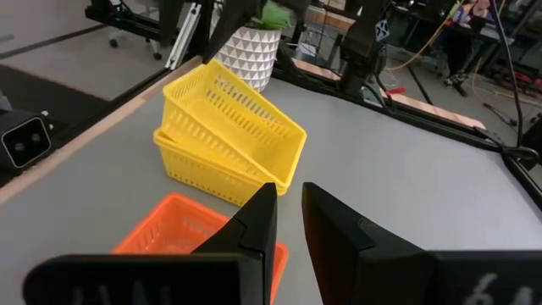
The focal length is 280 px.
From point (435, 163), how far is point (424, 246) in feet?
0.74

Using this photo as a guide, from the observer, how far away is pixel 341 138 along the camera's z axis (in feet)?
1.61

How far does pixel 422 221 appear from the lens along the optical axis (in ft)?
1.23

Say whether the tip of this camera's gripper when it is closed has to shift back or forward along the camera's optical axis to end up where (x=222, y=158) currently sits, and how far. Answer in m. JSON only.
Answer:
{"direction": "forward", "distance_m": 0.166}

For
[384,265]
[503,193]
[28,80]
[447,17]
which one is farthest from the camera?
[447,17]

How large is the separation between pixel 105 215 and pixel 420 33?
14.532 ft

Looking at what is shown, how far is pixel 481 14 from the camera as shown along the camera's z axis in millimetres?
3379

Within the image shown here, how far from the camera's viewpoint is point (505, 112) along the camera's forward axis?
3.41 metres

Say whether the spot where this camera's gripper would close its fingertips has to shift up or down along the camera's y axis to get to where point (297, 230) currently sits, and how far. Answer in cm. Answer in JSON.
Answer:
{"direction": "down", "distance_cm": 7.0}

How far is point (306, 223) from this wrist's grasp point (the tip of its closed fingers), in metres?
0.01

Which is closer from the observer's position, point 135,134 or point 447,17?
point 135,134

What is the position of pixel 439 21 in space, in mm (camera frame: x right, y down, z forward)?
(2134, -1638, 3451)

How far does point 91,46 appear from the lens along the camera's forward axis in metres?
2.31

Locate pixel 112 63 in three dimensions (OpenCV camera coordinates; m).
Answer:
(-1.246, -0.700, 2.172)

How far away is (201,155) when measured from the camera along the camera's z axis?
27.7cm

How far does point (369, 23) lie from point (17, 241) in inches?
23.12

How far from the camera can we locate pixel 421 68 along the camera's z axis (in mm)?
3999

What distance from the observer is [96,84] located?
74.71 inches

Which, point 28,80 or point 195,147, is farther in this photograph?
point 28,80

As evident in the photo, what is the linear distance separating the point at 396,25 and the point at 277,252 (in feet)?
14.52

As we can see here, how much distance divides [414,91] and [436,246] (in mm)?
3289

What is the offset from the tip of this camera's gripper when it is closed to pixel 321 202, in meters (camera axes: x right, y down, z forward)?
(0.005, -0.003, -0.024)

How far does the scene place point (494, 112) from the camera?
3.33m

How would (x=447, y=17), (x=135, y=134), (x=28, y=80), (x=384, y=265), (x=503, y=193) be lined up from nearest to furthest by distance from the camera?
(x=384, y=265) → (x=135, y=134) → (x=503, y=193) → (x=28, y=80) → (x=447, y=17)

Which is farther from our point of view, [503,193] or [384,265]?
[503,193]

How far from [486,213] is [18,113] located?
62.5 cm

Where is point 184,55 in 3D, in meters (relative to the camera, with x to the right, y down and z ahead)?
(-0.176, -0.198, 0.568)
